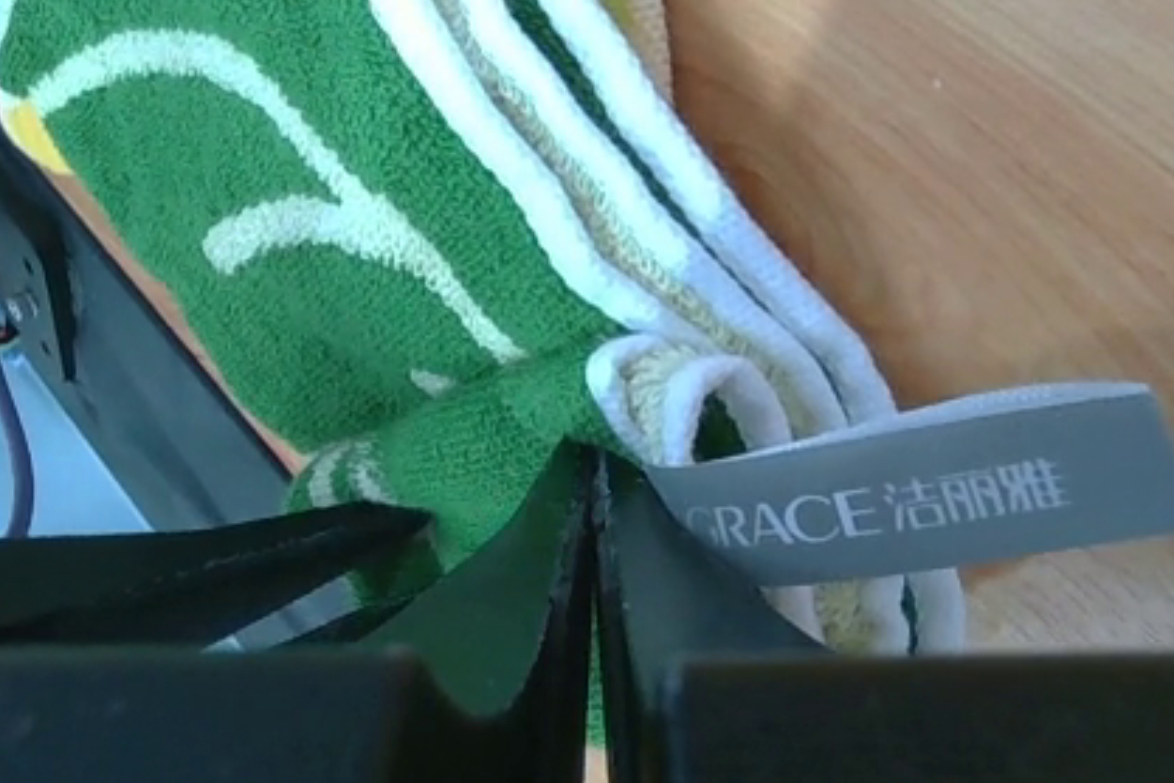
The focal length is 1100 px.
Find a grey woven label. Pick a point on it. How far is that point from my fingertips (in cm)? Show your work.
Where the fingertips would meet: pixel (596, 471), depth ≈ 14.9 cm
Grey woven label: pixel (1062, 466), depth ≈ 9.4 cm
Forward = object depth - fingertip depth = 9.4 - 14.9 = -5.5 cm
Right of the fingertips ≈ 4.1 cm
Down from the fingertips ≈ -0.8 cm
Total distance = √(forward² + right² + down²) = √((-5.5)² + 4.1² + (-0.8)²) = 6.9 cm
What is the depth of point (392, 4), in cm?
12.3
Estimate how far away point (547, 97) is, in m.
0.120
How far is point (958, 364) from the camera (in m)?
0.114
